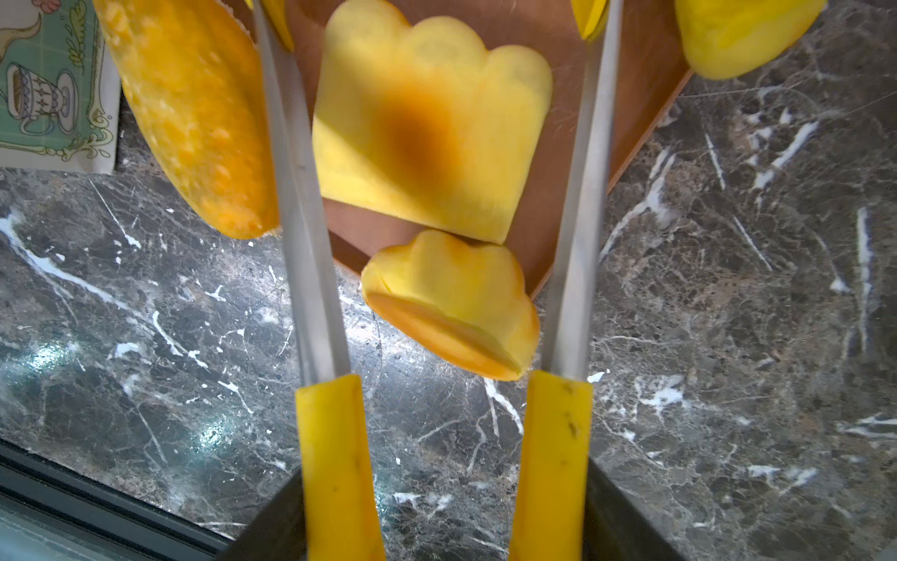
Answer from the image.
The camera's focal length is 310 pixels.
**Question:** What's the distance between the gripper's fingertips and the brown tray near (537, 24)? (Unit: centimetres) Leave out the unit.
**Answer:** 18.6

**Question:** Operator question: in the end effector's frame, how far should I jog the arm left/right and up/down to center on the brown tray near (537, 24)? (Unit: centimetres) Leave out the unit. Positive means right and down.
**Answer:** 4.4, -12.4

